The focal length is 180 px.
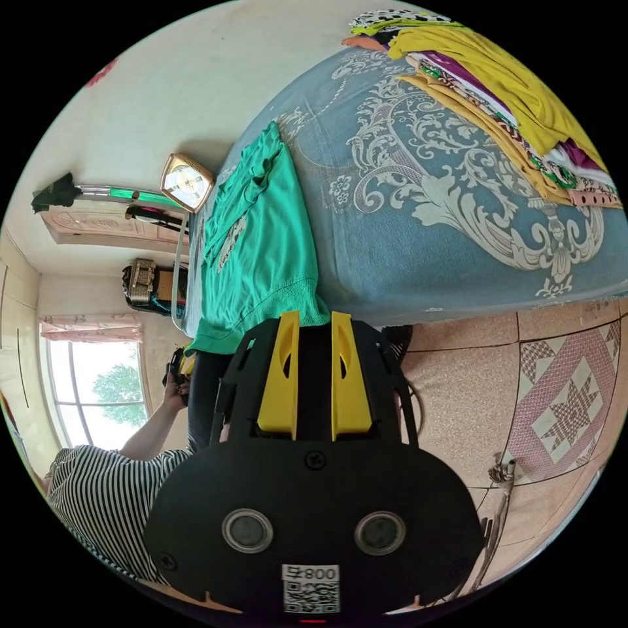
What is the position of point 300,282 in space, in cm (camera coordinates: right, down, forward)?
(-2.5, -5.3, 27.1)

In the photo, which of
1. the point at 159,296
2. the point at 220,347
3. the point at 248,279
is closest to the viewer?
the point at 248,279

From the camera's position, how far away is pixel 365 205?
0.224m

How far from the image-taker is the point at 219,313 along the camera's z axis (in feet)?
1.870

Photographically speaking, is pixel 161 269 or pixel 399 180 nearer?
pixel 399 180

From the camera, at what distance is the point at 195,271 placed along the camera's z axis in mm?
1016

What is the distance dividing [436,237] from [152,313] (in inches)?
163.46

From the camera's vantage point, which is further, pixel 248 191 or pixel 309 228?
pixel 248 191

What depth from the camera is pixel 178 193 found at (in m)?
1.009

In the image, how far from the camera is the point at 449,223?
14.7cm

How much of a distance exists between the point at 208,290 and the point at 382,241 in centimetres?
79.0

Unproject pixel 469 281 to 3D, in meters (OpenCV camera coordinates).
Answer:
(0.165, -0.039, 0.154)

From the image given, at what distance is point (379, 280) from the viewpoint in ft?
0.704

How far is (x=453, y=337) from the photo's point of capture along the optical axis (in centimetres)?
62.0

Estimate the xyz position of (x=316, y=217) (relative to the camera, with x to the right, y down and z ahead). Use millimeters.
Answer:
(0, -174, 289)

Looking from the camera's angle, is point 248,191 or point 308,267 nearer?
point 308,267

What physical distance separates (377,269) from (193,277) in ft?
3.983

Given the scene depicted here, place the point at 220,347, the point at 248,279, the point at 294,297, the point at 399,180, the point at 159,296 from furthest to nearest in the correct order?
the point at 159,296, the point at 220,347, the point at 248,279, the point at 294,297, the point at 399,180

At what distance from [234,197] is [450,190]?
0.640 m

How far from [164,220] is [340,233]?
181.5 cm

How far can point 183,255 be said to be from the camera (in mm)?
2198

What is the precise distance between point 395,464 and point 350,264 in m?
0.227

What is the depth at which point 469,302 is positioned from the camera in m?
0.182
